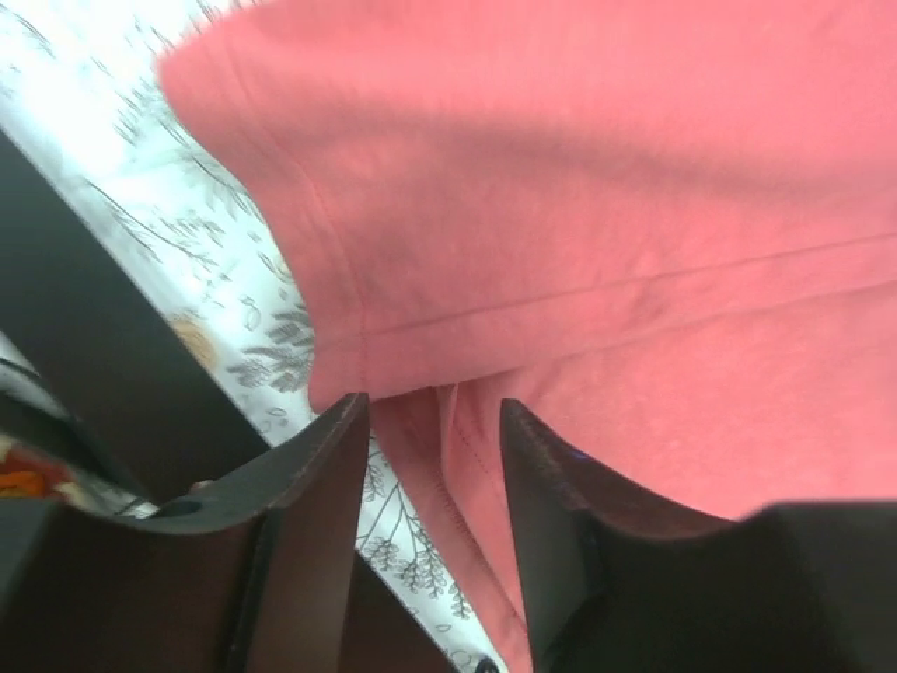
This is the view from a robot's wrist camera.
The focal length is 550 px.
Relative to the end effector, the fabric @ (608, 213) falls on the right.
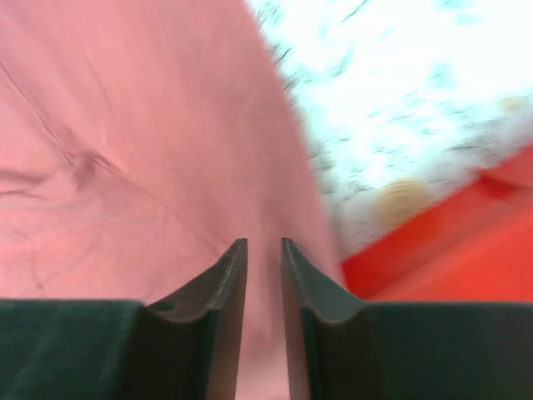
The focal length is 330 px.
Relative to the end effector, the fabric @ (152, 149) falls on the left.
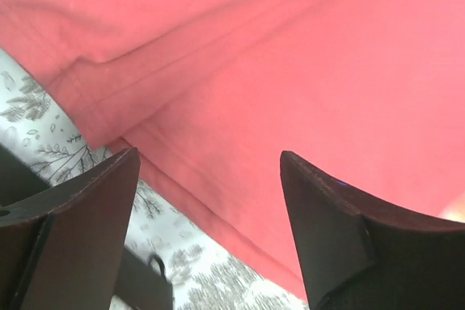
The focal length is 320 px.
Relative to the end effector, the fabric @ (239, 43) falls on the right.
